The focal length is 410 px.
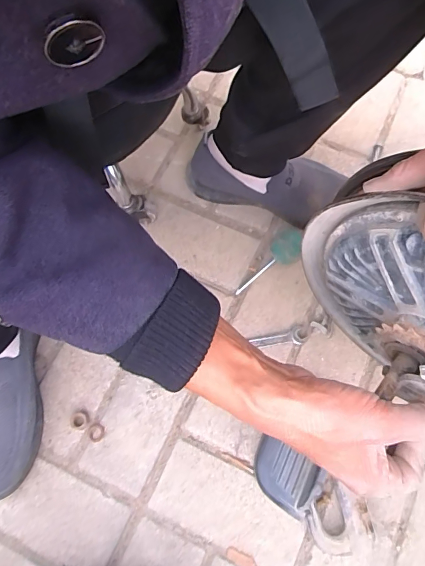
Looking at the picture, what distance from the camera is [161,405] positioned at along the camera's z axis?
1.759 feet

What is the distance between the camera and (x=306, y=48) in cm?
28.9

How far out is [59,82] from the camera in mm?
150

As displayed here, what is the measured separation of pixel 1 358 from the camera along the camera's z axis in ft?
1.533

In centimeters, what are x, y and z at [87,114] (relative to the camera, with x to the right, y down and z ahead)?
(-8.7, -11.7, 28.6)

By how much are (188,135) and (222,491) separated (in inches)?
21.18

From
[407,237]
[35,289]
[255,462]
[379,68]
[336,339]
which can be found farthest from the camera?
[336,339]

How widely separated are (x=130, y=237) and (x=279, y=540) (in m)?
0.431

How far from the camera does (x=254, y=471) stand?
0.517 meters

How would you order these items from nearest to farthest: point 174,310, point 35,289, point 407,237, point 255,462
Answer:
point 35,289 < point 174,310 < point 407,237 < point 255,462

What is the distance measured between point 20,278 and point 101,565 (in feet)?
1.384

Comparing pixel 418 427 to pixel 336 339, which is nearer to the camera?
pixel 418 427

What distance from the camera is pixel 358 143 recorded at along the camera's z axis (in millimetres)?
676

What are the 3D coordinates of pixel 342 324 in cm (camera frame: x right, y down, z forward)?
(14.7, 4.7, 46.7)

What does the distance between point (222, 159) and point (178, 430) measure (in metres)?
0.361

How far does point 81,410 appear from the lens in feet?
1.750

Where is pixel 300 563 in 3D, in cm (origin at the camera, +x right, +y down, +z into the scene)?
(10.4, 33.1, 48.7)

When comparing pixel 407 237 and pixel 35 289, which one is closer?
pixel 35 289

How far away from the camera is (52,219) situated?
23.2cm

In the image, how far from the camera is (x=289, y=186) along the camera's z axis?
0.566 meters

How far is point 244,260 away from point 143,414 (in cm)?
25.7

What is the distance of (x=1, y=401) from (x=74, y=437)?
0.334ft

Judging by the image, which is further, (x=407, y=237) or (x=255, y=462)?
(x=255, y=462)
